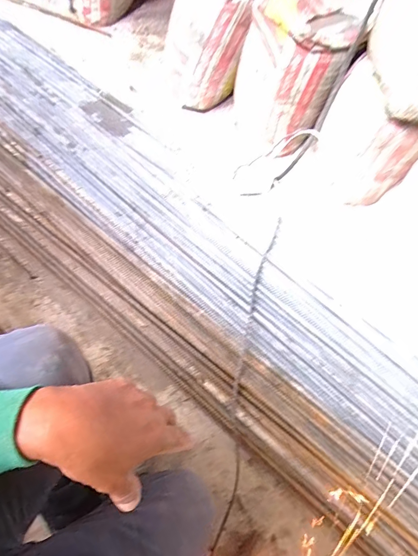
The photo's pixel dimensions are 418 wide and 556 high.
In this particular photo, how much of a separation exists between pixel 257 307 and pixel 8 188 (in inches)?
29.61

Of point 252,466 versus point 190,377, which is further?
point 190,377

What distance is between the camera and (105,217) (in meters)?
0.957

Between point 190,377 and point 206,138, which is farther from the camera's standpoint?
point 206,138

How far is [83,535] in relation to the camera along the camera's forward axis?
1.346 feet

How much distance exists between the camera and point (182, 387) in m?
0.759

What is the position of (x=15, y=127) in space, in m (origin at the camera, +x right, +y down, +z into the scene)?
(-0.589, -0.459, 1.052)

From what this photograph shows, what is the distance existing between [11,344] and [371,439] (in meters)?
0.723

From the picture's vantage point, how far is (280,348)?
0.791 m

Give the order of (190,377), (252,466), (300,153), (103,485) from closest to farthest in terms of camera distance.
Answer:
1. (103,485)
2. (252,466)
3. (190,377)
4. (300,153)

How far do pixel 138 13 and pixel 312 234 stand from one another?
129.9 centimetres

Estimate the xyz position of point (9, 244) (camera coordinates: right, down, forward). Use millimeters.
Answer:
(-515, -87, 879)

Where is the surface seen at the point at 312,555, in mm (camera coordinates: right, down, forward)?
(193, 517, 624)

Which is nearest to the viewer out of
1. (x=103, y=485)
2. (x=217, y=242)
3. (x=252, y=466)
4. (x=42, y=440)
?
(x=42, y=440)

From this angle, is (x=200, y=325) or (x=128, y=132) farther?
(x=128, y=132)

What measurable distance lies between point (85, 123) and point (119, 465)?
1109mm

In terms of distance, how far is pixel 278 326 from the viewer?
802 mm

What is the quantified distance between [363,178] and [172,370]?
0.739 metres

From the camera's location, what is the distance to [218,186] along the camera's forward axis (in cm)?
99.4

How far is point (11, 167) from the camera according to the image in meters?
0.990

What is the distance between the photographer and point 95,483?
25.3cm

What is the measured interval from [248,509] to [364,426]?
300 millimetres

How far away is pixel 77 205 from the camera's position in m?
0.955
